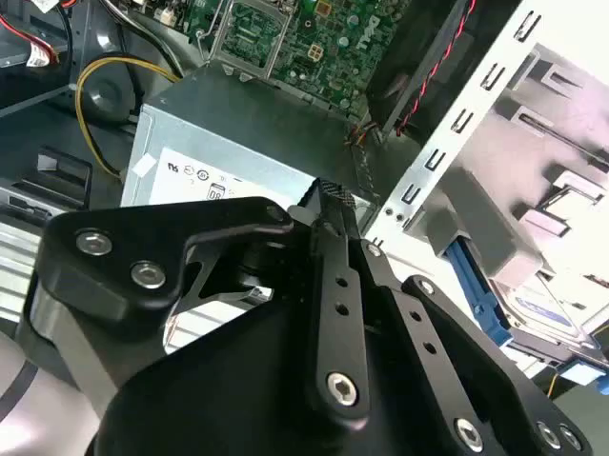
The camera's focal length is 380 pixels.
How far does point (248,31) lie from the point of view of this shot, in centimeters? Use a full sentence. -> The camera sees point (248,31) at a depth of 29.9 centimeters.
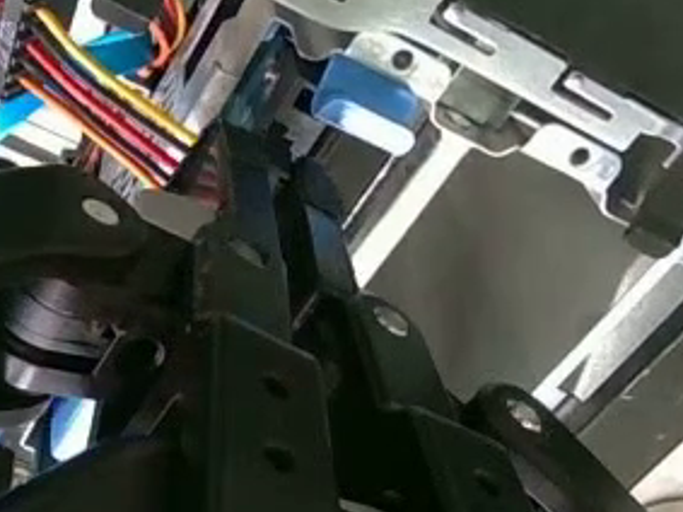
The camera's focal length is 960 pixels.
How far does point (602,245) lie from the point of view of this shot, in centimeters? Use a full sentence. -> The camera sees point (602,245) at a depth of 20.2 centimeters.
